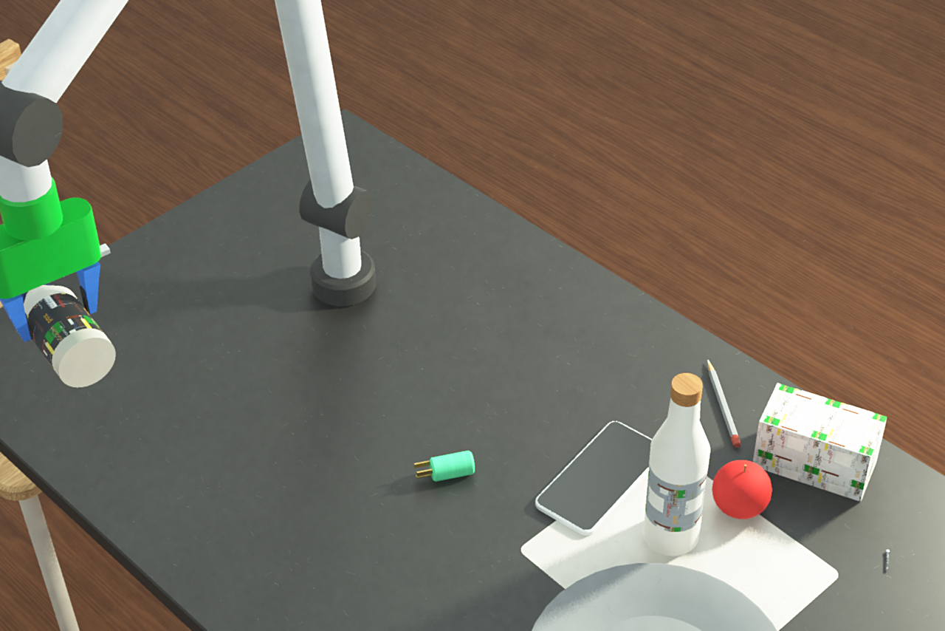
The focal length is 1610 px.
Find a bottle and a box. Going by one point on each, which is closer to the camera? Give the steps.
Bottle: pixel (68, 335), depth ≈ 149.7 cm
Box: pixel (819, 441), depth ≈ 173.4 cm
Compare the depths: 149.7 < 173.4
Closer: bottle
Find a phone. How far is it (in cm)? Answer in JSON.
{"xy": [597, 479], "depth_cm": 178.4}
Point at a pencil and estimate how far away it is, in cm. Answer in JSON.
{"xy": [723, 406], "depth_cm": 186.1}
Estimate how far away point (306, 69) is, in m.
1.754
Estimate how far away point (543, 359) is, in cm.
193.4
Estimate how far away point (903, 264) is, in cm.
334.8
